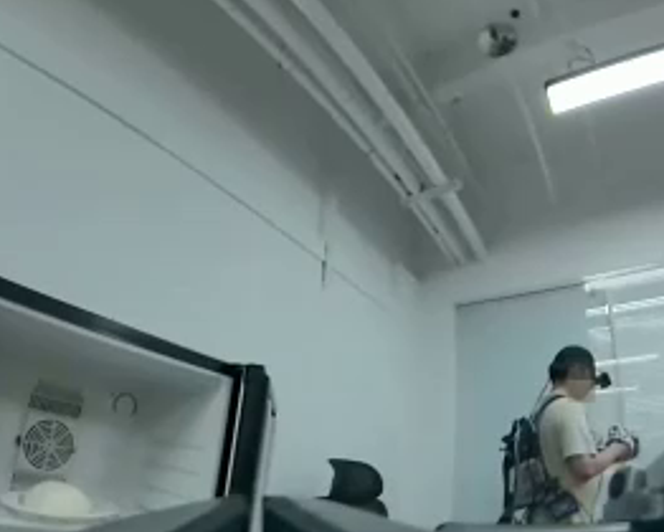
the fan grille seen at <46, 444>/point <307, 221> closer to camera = The fan grille seen at <46, 444>.
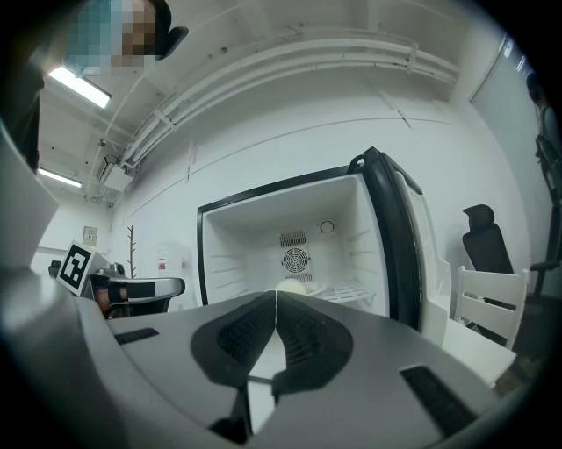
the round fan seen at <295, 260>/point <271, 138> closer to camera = The round fan seen at <295, 260>.
